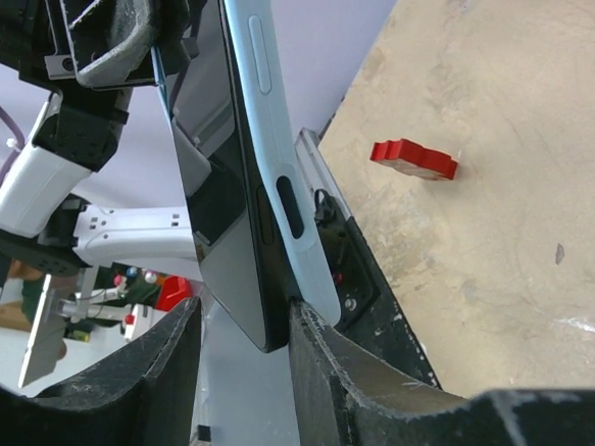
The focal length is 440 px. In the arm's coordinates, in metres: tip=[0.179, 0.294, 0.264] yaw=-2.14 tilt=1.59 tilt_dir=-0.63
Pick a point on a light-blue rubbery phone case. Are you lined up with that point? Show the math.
Light-blue rubbery phone case: pixel (318, 283)
Where the gripper would land if lowered vertically: (258, 334)
Error right in the image ≈ 0.019 m
Error up in the image ≈ 0.013 m
Image right, in the arm's axes = (cos(yaw), sin(yaw)) = (cos(-2.14), sin(-2.14)) = (-0.539, -0.842)
Image up, in the arm's axes = (-sin(yaw), cos(yaw)) = (0.842, -0.539)
Move = error right * image right + error up * image up = 0.019 * (-0.539, -0.842) + 0.013 * (0.842, -0.539) = (0.001, -0.023) m
Target = tip + move = (0.179, 0.294) + (0.001, -0.023) = (0.180, 0.271) m
Distance to move = sqrt(0.001^2 + (-0.023)^2) = 0.023 m
Lined up (within 0.02 m)? 0.023 >= 0.02, so no
